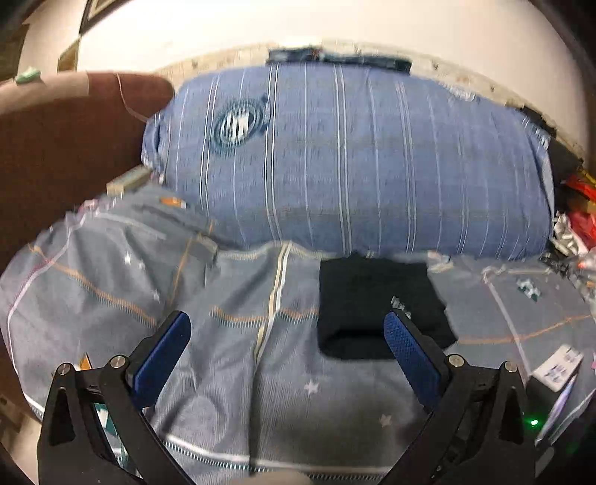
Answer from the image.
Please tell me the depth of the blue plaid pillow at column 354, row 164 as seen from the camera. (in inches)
The blue plaid pillow at column 354, row 164 sits about 18.4 inches away.

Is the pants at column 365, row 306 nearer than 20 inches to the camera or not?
Yep

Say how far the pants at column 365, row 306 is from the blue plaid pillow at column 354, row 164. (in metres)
roughly 0.322 metres

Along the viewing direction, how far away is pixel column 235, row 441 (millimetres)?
Pixel column 235, row 441 sits about 166 millimetres away.

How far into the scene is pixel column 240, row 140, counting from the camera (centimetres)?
I'd estimate 48.7 centimetres.

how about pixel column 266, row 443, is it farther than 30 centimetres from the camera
Nope

